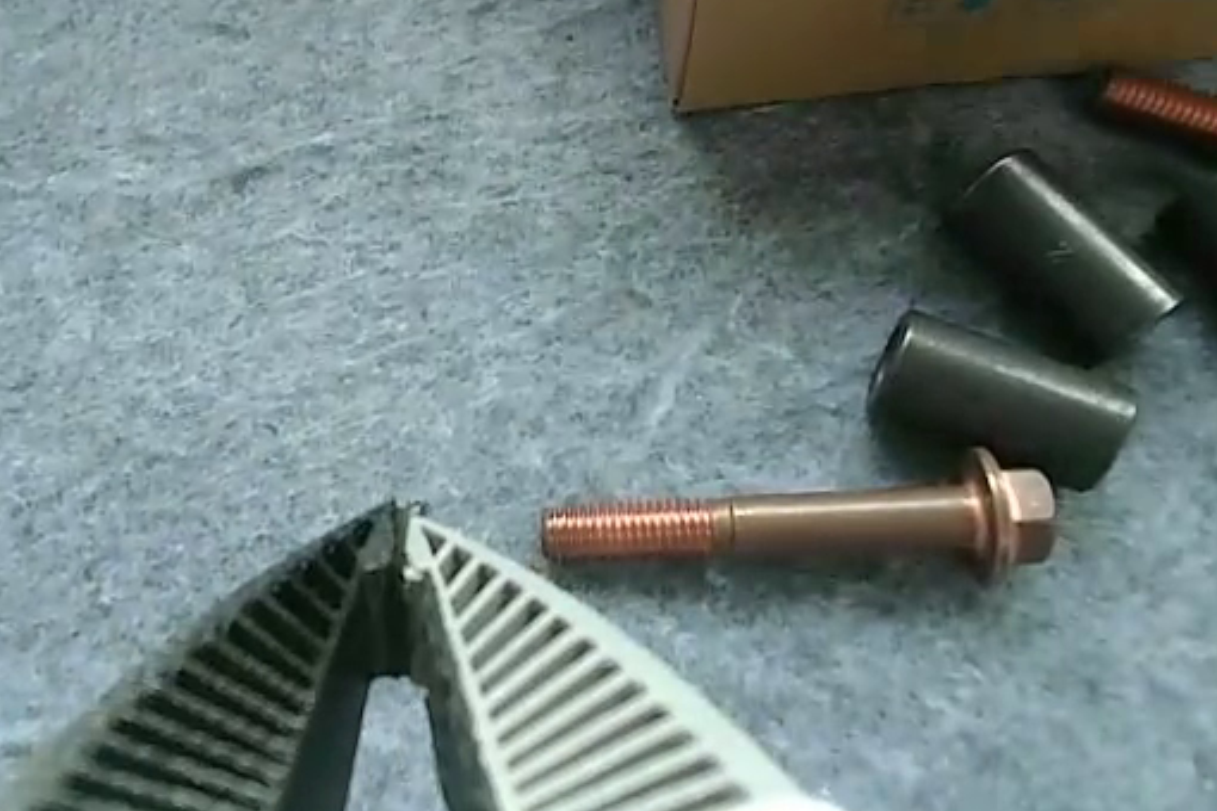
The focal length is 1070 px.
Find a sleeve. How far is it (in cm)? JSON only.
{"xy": [1005, 401], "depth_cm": 16.1}
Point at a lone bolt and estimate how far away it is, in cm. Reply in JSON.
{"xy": [802, 516], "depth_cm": 16.3}
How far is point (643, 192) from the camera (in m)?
0.196
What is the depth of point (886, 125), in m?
0.194
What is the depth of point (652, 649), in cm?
16.8
